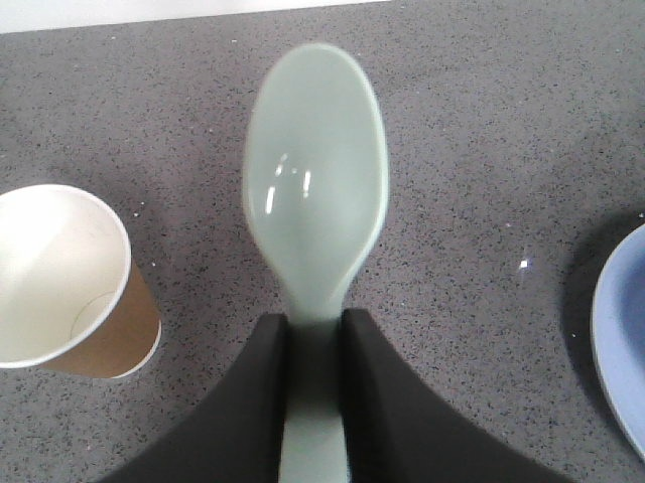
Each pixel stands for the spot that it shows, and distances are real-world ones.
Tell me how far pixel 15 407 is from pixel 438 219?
1.045 feet

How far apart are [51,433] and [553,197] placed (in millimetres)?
399

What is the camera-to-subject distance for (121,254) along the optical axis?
262 mm

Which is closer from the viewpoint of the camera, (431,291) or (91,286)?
(91,286)

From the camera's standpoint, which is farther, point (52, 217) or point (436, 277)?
point (436, 277)

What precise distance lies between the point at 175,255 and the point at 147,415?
10.9 centimetres

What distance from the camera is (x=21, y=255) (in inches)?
10.02

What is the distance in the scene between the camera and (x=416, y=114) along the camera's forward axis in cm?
44.1

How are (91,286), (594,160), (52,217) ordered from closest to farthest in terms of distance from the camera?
(52,217), (91,286), (594,160)

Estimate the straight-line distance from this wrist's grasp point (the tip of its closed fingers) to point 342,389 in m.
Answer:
0.014

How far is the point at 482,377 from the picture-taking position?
337mm

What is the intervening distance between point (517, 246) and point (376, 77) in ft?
0.638

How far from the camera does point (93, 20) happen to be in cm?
46.7

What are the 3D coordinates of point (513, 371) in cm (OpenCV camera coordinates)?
(13.6, 10.4, 34.0)

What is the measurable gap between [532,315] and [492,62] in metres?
0.246

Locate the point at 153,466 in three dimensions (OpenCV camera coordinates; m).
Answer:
(-0.020, 0.030, 0.061)

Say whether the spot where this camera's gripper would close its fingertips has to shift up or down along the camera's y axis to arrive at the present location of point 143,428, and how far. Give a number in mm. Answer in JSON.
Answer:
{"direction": "down", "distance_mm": 100}

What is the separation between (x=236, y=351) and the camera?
0.335 metres

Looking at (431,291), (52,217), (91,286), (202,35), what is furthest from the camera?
(202,35)

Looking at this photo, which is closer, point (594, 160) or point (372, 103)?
point (372, 103)

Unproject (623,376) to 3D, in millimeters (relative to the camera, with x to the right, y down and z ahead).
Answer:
(202, 103, 326)

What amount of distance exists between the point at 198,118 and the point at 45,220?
7.69 inches

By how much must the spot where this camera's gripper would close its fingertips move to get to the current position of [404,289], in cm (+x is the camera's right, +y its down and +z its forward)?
(6.7, 2.1, 24.3)

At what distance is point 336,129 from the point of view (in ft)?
0.379

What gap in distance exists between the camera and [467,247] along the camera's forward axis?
0.382 meters

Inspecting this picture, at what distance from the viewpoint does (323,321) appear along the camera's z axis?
0.113m

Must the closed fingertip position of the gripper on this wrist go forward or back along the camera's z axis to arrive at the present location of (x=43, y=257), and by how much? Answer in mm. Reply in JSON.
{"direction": "forward", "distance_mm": 147}
